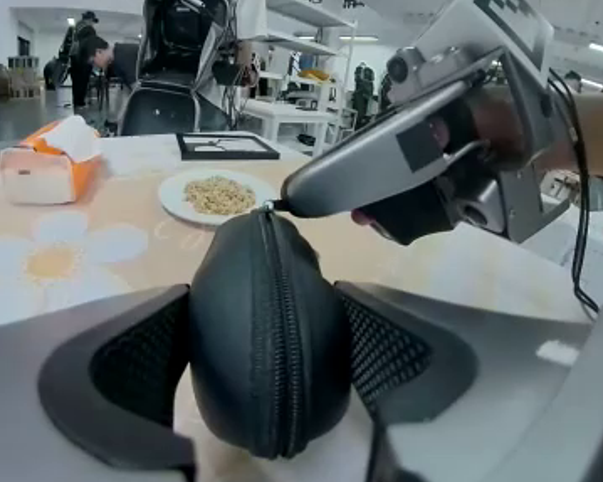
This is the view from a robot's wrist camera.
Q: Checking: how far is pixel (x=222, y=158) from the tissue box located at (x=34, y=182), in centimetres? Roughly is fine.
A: Just about 31 centimetres.
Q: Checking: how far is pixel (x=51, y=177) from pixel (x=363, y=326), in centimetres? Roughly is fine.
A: Just about 32 centimetres.
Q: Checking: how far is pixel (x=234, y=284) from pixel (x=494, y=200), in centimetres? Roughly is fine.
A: Just about 15 centimetres.
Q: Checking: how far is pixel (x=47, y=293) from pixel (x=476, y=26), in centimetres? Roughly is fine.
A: Just about 32 centimetres.
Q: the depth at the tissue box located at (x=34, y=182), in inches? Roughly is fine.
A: The tissue box located at (x=34, y=182) sits about 7 inches away.
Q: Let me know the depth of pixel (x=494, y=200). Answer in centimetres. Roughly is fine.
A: It's about 13 centimetres away.
